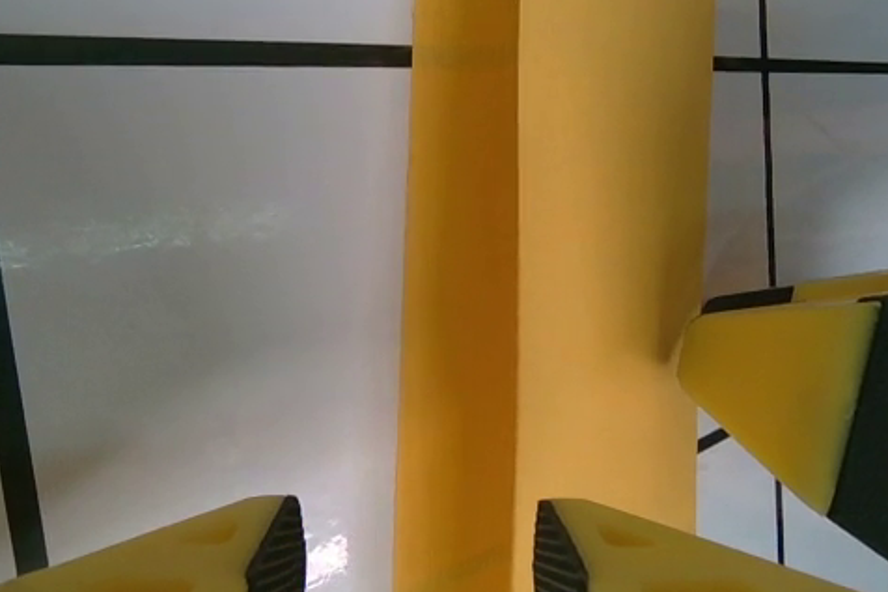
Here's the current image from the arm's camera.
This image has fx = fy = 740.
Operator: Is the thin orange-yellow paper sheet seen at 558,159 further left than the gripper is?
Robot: No.
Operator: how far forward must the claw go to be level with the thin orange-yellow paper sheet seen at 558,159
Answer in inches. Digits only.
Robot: 3
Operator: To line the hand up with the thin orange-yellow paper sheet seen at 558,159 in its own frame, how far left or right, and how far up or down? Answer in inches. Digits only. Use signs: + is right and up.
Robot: 1, 1
